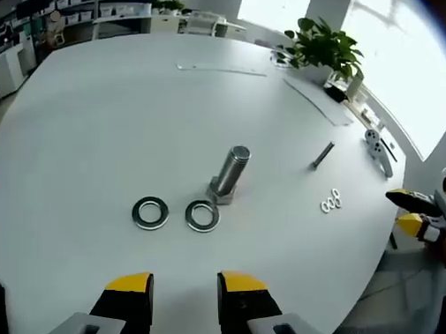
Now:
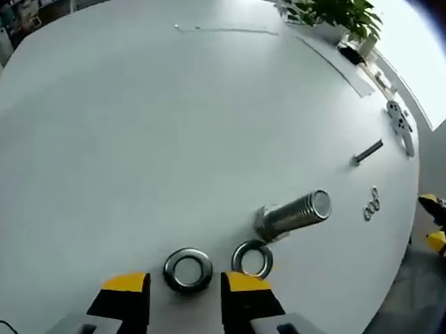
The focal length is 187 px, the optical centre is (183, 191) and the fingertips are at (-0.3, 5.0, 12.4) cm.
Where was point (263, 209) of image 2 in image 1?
[213, 178]
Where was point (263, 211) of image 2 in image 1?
[213, 179]
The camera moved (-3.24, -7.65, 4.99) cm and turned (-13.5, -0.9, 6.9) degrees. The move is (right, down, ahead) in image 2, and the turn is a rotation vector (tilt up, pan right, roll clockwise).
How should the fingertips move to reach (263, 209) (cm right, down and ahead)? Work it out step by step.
In image 1: (213, 178)
Lens distortion: small
Without the rotation = (213, 178) rotated by (13.5, 0.9, -6.9) degrees = (213, 128)
Shift in y = 128 - 209 = -81 px
Pixels from centre = 128 - 191 = -63 px
Depth = (focal length * move down - pixels from centre * move ahead) / shift = (187 * (-7.65) - (-63) * 4.99) / (-81) = (-1430.55 - (-314.37)) / (-81) = -1116.18 / (-81) = 13.8 cm
Right of the camera: about 6.4 cm
Down from the camera: about 1.4 cm
Offset = (right, down, depth) - fingertips = (6.4, 1.4, 13.8) - (-0.3, 5.0, 12.4) = (6.7, -3.6, 1.4) cm
Between the fingers? no
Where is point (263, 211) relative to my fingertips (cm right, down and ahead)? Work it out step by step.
In image 1: (213, 179)
Lens distortion: small
Without the rotation = (213, 179) rotated by (13.5, 0.9, -6.9) degrees = (213, 129)
Shift in y = 129 - 211 = -82 px
Pixels from centre = 129 - 191 = -62 px
Depth = (focal length * move down - pixels from centre * move ahead) / shift = (187 * (-7.65) - (-62) * 4.99) / (-82) = (-1430.55 - (-309.38)) / (-82) = -1121.17 / (-82) = 13.7 cm
Right of the camera: about 6.3 cm
Down from the camera: about 1.5 cm
Offset = (right, down, depth) - fingertips = (6.3, 1.5, 13.7) - (-0.3, 5.0, 12.4) = (6.6, -3.5, 1.3) cm
Between the fingers? no
